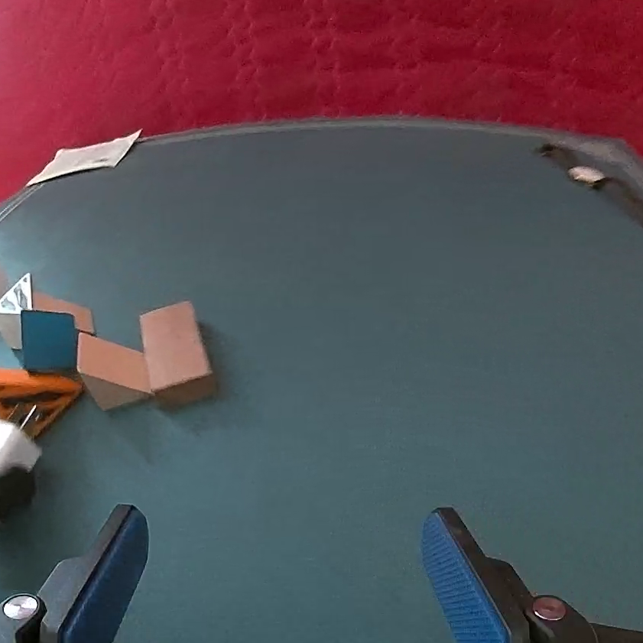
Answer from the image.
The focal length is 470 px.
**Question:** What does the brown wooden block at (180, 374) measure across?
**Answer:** Approximately 2.8 centimetres

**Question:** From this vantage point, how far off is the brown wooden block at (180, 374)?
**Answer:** Approximately 20.2 centimetres

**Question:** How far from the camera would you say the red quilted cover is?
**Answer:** Approximately 52.4 centimetres

